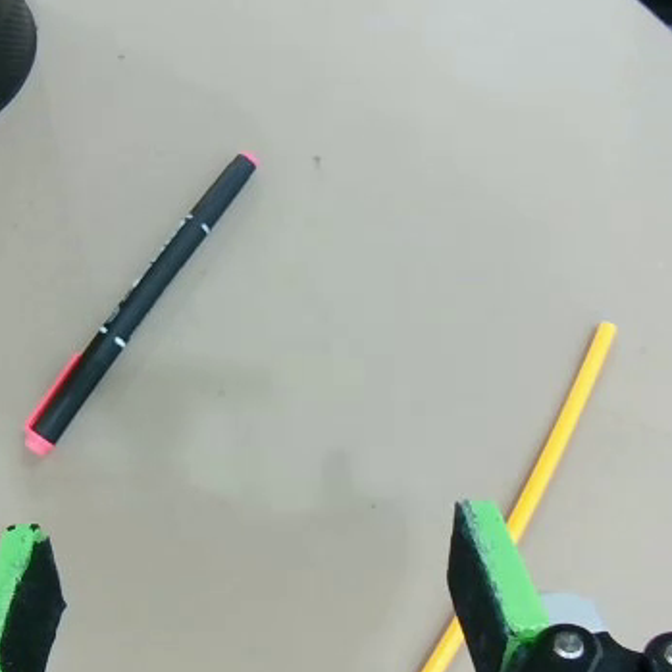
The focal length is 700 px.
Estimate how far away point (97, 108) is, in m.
0.252
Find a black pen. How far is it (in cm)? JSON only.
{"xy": [89, 364], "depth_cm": 23.6}
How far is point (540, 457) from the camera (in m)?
0.262
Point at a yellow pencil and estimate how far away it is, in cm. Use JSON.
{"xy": [439, 661], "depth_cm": 24.5}
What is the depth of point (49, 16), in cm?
25.2
